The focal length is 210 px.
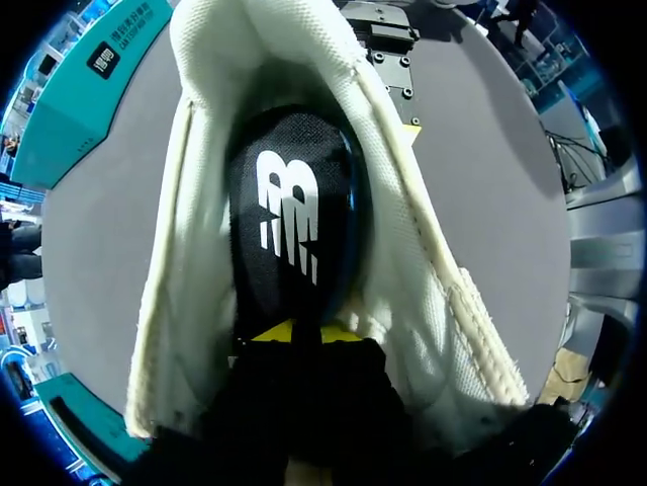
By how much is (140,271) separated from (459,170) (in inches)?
9.97

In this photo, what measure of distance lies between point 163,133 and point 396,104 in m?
0.200

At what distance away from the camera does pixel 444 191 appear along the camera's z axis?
0.337 feet

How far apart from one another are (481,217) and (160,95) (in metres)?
0.323

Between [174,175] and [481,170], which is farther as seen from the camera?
[481,170]

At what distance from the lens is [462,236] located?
10.7cm

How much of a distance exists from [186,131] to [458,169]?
5.19 inches

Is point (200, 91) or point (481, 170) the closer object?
point (200, 91)

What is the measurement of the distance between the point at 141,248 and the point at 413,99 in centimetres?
22.5

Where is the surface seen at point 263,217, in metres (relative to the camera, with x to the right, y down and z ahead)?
(-0.024, -0.011, 0.095)

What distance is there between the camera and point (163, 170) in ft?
0.474

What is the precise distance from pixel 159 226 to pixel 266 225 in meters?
0.050

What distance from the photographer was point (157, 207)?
0.143 m

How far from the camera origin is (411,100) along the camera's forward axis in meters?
0.080

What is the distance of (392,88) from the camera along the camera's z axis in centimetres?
7.9

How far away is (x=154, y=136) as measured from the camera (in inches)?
5.79

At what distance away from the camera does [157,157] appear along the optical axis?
146 mm

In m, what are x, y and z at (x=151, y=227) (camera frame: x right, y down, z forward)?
(-0.141, -0.013, 0.143)

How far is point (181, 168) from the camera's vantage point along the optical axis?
0.178 feet

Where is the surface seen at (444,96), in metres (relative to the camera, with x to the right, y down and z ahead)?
(0.074, -0.083, 0.085)
